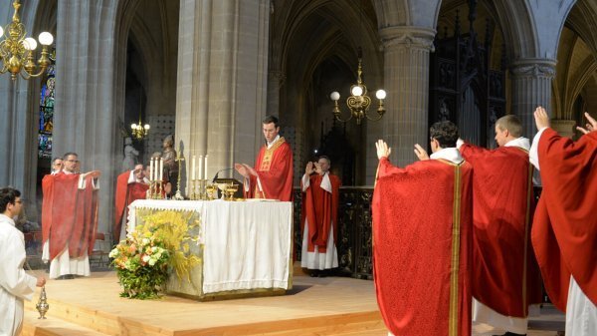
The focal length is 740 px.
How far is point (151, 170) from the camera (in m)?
8.270
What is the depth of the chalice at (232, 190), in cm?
785.2
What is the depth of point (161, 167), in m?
8.203
